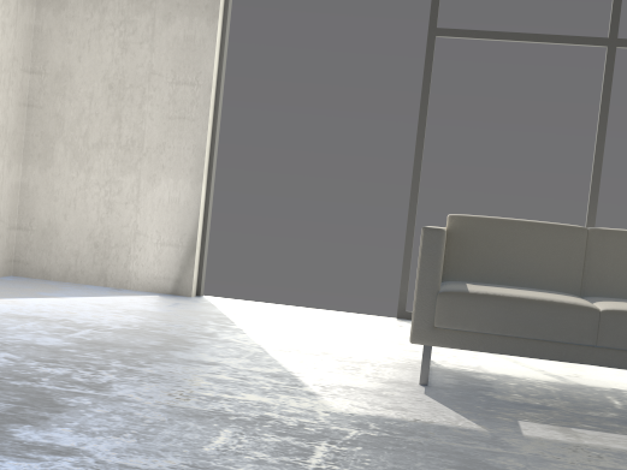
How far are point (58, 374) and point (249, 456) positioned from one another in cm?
105

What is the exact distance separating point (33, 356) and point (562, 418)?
183cm

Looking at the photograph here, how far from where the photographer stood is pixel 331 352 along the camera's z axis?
468cm

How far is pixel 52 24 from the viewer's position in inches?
262

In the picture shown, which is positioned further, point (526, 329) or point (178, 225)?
point (178, 225)

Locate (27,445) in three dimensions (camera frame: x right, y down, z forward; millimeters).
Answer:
(-668, 493, 2432)

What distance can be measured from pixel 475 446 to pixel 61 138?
4.33 m

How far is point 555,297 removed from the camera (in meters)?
4.04

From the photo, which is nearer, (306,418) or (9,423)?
(9,423)

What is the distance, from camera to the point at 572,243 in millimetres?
4546

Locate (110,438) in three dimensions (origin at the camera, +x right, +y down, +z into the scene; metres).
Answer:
(-0.50, 0.51, 2.60)

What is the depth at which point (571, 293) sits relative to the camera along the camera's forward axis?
14.9 feet

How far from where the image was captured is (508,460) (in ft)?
9.49

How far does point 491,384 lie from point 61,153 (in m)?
3.48

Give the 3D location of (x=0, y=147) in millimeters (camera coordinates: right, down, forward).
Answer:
(-1897, -536, 6346)

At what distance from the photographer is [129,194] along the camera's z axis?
6.61 m

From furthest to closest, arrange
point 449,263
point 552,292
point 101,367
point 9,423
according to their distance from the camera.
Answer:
point 449,263 → point 552,292 → point 101,367 → point 9,423

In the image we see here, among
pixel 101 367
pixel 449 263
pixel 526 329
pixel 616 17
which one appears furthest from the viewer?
pixel 616 17

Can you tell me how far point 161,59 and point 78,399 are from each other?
3.88 metres

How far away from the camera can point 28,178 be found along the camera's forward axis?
6.69 m

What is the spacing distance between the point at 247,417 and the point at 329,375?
1.00 metres

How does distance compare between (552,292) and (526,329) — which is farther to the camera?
(552,292)

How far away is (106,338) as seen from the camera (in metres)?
4.35
